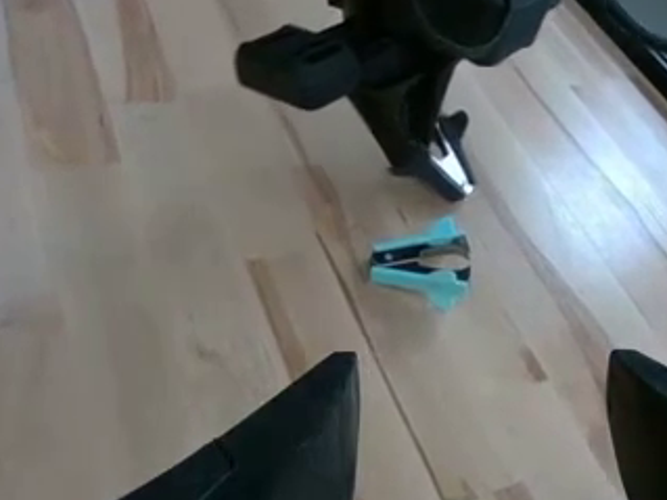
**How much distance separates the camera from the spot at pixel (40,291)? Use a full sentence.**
Along the camera's viewing axis, the spot at pixel (40,291) is 0.334 metres out.

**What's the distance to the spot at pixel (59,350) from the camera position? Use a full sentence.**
Relative to the camera, the spot at pixel (59,350) sits at a depth of 0.317 metres.

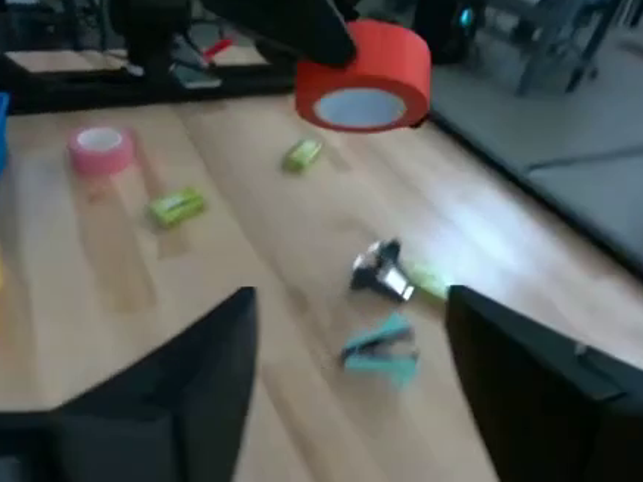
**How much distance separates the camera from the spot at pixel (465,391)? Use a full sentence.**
Along the camera's viewing axis, the spot at pixel (465,391) is 0.097 metres out.

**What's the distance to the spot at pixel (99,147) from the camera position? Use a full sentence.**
Relative to the camera, the spot at pixel (99,147) sits at a depth of 0.479 metres.

